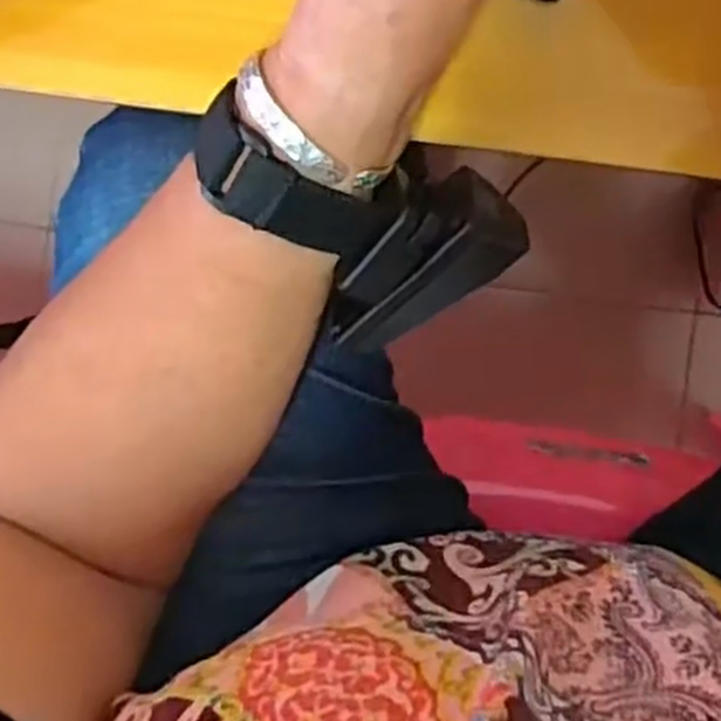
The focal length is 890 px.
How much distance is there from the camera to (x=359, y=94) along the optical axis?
23.7 cm

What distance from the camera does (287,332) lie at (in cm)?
28.9

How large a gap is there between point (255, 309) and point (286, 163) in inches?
2.03

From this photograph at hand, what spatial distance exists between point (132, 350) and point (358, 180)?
0.285 ft

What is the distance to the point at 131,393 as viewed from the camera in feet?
0.924

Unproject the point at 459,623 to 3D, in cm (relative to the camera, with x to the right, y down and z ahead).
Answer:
(3.0, 7.5, 28.5)

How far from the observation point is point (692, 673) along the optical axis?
0.819 ft

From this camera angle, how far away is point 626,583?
0.966ft

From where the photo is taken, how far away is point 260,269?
272mm

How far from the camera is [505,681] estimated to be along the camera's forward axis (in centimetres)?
24.0

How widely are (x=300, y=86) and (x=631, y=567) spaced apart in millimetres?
187

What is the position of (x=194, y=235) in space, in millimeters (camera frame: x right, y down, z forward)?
(-51, -40, 270)

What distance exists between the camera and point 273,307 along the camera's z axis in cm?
28.1

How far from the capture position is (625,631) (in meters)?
0.274

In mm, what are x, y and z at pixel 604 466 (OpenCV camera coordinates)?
(148, 59, 554)
